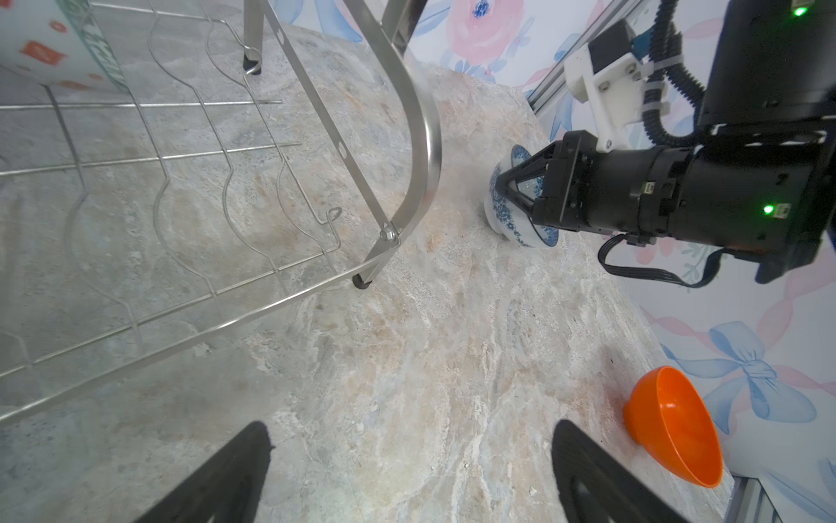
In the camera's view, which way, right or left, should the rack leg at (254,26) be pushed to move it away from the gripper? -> Left
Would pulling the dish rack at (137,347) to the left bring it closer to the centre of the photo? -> No
